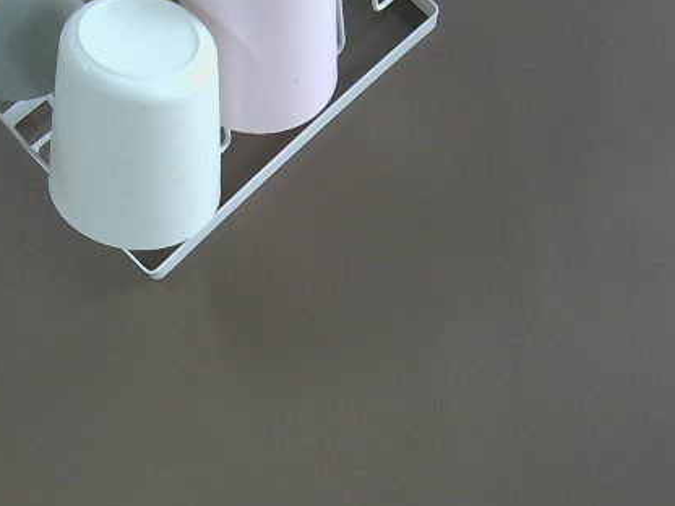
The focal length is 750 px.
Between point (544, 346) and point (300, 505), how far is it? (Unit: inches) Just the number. 5.4
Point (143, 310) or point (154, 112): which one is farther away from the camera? point (143, 310)
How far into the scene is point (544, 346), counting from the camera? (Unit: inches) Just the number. 14.3
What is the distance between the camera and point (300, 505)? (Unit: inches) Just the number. 13.6
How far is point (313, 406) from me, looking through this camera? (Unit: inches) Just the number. 14.0
